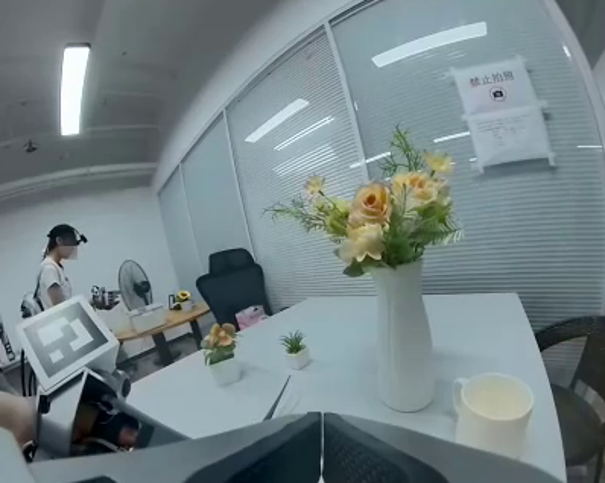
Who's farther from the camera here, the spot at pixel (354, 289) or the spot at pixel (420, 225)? the spot at pixel (354, 289)
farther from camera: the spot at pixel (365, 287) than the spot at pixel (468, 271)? yes
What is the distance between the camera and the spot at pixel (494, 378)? roughly 178 millimetres
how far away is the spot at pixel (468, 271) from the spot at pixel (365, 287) roughly 553 millimetres
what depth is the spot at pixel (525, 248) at roughly 705 millimetres
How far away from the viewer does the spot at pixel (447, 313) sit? roughly 594 millimetres
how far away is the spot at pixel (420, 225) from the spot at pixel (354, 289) roughly 1131 millimetres
